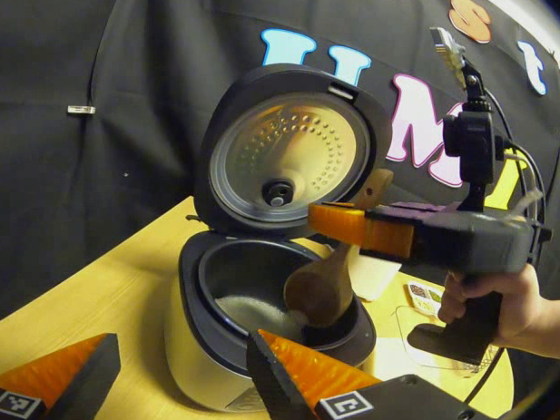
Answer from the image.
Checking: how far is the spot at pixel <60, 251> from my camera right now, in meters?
0.772 meters or so.
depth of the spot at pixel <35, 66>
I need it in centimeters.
43.8 centimeters or so.
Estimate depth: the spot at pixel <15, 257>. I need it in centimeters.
Depth: 56.7 centimeters.
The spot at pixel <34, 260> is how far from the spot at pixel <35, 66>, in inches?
I get 26.7 inches.
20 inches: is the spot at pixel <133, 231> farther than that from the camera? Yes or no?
yes
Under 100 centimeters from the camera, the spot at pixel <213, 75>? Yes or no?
yes
